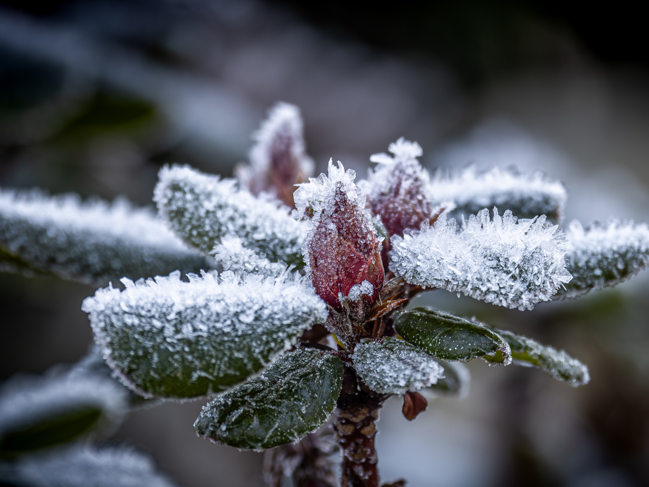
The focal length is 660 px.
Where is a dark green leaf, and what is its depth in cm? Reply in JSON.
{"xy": [275, 403], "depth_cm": 7.4}
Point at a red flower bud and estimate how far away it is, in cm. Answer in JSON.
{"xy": [341, 239], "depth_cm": 7.7}
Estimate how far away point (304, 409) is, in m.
0.072
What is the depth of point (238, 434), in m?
0.071
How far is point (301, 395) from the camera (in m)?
0.074
